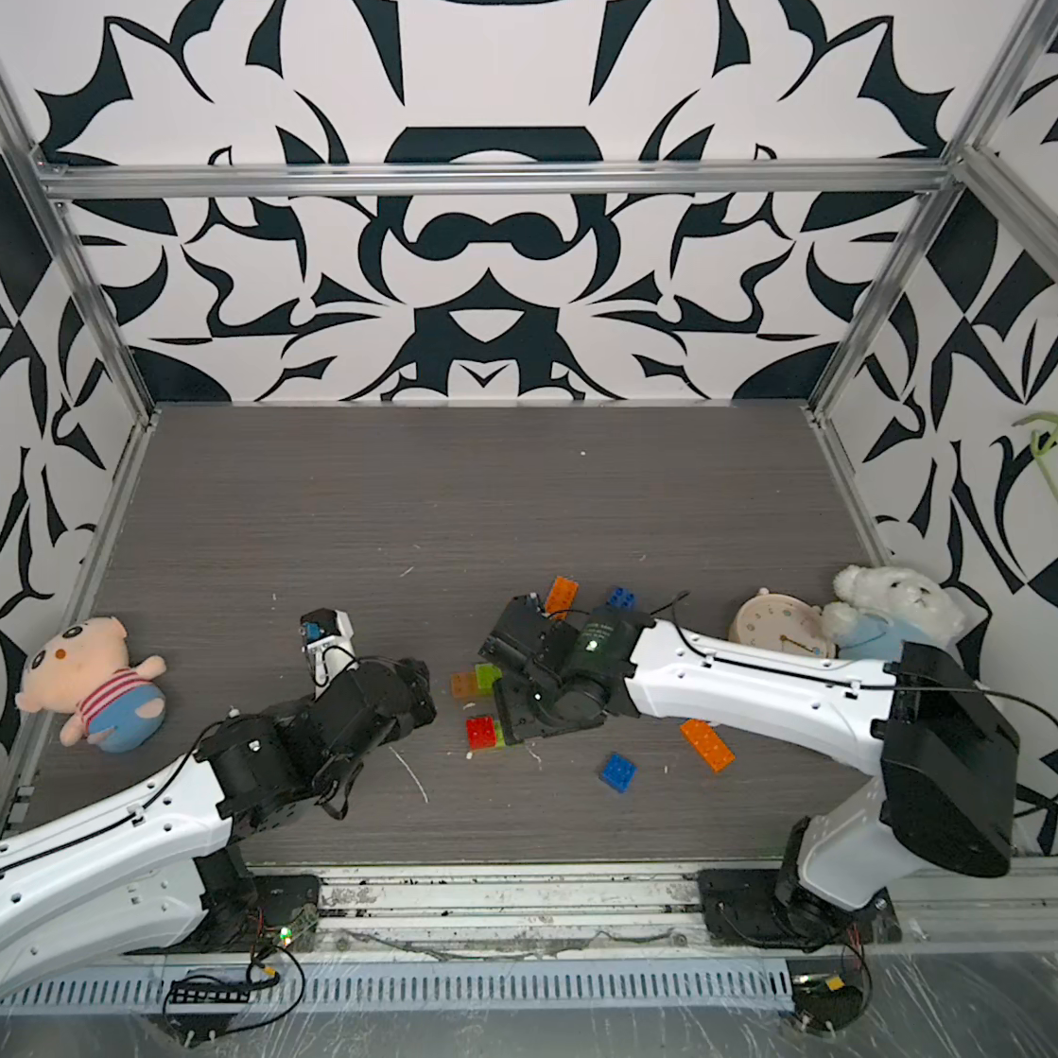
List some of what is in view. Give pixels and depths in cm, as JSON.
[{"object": "pink pig plush toy", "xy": [116, 702], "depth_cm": 82.7}, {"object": "blue lego brick", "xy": [619, 773], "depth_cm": 82.9}, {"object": "white cable duct strip", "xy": [725, 978], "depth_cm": 72.2}]
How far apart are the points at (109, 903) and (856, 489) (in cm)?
117.1
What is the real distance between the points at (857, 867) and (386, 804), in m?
0.479
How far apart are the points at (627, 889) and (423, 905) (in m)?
0.221
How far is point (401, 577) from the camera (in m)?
1.017
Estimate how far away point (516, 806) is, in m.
0.827
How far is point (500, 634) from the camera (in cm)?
64.7
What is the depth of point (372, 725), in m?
0.588
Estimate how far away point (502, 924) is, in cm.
75.0
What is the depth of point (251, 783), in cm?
54.1
